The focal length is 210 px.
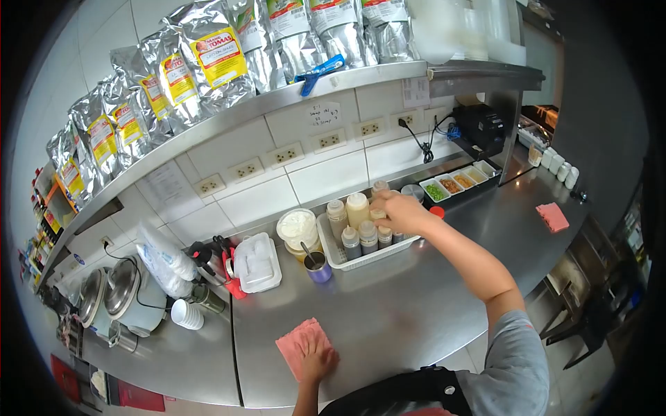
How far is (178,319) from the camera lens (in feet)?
1.852

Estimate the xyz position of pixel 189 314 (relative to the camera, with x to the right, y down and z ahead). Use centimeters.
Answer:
(-54.0, 41.7, 59.8)

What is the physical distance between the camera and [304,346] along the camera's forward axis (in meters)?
0.536

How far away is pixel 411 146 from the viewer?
31.87 inches

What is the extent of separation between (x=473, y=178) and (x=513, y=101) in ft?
1.417

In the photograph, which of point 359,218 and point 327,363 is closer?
point 327,363

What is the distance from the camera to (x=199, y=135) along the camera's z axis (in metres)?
0.305

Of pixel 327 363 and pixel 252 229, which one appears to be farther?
pixel 252 229

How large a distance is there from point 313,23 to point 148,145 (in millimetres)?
432

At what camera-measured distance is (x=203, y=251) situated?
0.730m

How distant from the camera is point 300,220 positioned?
775mm

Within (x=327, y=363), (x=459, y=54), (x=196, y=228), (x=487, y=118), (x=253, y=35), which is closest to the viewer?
(x=253, y=35)

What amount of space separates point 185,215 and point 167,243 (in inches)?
5.78

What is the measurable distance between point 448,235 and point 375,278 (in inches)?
19.69

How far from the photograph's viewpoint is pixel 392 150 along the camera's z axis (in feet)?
2.653

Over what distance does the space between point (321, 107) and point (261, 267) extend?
1.870 feet

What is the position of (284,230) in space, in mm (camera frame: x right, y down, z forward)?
(-169, 90, 747)

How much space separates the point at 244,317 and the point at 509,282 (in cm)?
81.6

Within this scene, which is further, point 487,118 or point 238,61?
point 487,118

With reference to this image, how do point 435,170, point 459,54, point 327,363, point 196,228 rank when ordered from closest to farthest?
point 459,54 → point 327,363 → point 196,228 → point 435,170

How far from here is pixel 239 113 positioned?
0.308 m

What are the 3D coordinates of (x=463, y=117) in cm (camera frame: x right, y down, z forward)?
(53.7, -35.9, 69.7)

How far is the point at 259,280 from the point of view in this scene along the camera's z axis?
690 mm
